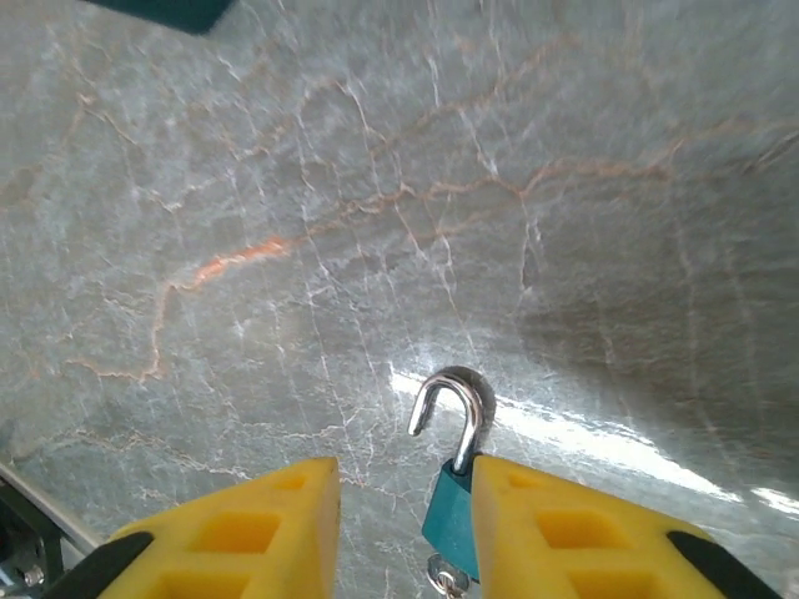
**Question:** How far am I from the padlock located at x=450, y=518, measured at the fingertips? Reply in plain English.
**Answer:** The padlock located at x=450, y=518 lies roughly 0.045 metres from the fingertips.

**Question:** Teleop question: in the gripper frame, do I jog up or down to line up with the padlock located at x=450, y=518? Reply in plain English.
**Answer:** To aim directly at the padlock located at x=450, y=518, the end effector must shift, in its own frame, down.

